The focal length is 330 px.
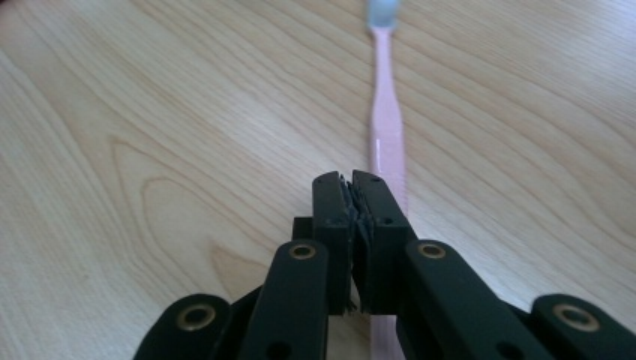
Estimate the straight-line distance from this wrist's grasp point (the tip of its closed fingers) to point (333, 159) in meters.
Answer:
0.022

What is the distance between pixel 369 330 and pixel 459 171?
6.8cm

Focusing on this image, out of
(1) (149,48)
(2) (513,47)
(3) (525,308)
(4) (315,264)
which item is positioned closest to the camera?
(4) (315,264)

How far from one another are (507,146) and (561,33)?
0.065 metres

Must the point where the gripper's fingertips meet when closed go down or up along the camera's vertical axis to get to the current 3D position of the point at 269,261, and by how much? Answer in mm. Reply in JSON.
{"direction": "down", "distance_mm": 22}

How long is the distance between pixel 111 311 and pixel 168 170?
0.055m

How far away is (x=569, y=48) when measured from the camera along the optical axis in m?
0.139

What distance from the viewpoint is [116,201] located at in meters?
0.131

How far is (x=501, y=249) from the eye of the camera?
4.30 inches

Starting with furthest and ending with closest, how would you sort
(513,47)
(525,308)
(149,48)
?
(149,48) > (513,47) > (525,308)

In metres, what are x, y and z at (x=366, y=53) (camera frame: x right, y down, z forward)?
(0.023, -0.058, 0.149)

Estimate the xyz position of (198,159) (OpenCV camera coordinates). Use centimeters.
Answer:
(-4.9, -0.8, 13.5)

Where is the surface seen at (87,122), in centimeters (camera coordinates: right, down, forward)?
(-10.6, -2.6, 14.9)

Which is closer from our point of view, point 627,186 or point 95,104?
point 627,186

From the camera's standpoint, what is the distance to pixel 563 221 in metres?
0.111

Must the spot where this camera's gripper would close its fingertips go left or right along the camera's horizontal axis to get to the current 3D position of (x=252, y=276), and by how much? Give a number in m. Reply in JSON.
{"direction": "left", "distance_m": 0.031}

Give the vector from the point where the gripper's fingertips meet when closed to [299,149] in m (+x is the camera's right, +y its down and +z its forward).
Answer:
(-0.016, -0.019, 0.020)

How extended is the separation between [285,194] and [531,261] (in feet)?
0.287

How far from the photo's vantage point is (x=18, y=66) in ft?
0.556

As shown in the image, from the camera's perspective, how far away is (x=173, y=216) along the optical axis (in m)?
0.126

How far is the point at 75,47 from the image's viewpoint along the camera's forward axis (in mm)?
171

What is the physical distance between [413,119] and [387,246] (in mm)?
74

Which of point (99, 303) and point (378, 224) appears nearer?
point (378, 224)

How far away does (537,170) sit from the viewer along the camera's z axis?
119 mm

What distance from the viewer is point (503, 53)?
0.141 meters
